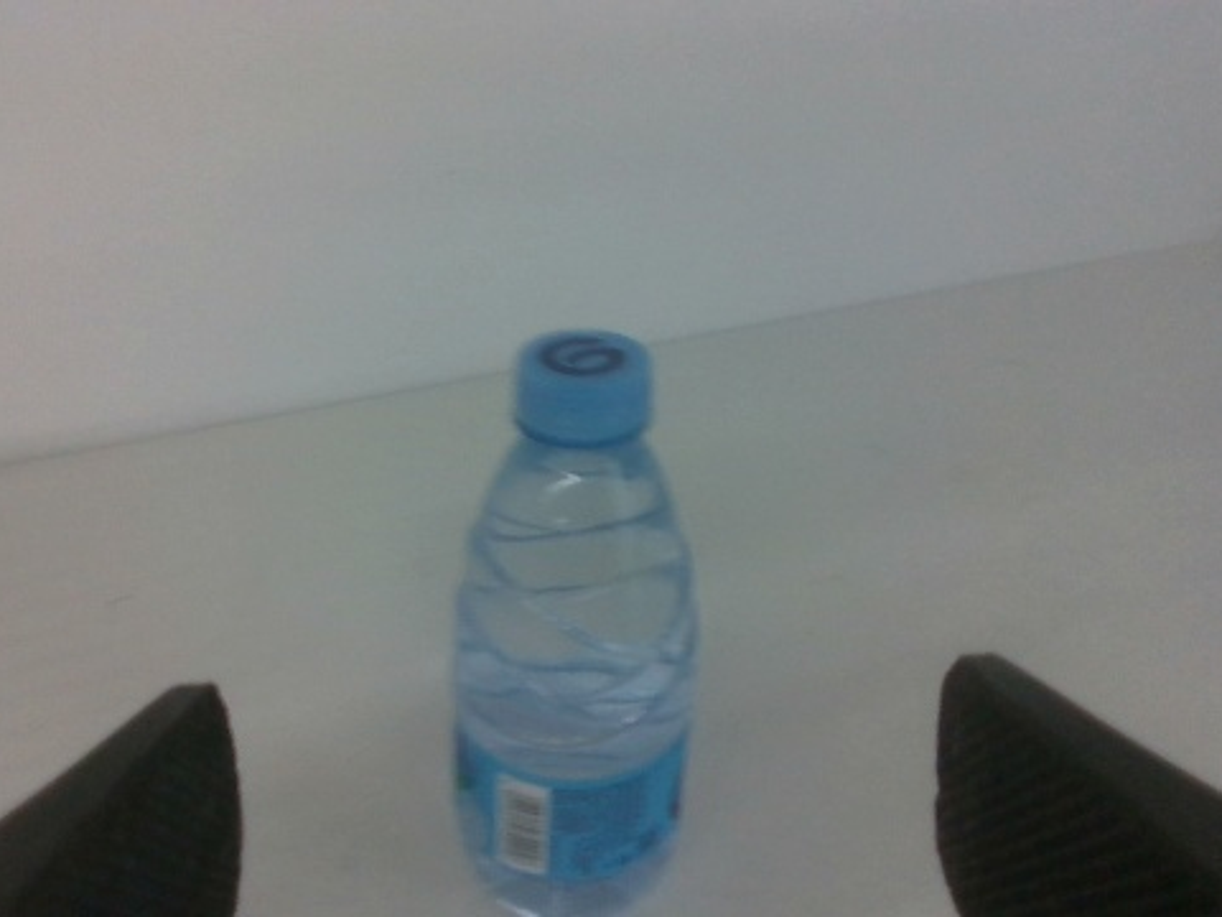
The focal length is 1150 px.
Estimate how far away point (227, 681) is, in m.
0.404
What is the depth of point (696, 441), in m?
0.550
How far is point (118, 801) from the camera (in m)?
0.091
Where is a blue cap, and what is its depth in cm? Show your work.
Position in the image: (584, 368)
Edge pixels: (518, 388), (650, 388)
Apparent size = 650 − 518 = 132 px
True size ≈ 3.0 cm
Distance from the camera = focal length × true size / apparent size = 1150 × 3.0 / 132 = 26.1 cm
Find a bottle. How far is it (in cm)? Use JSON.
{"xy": [576, 622], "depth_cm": 27.6}
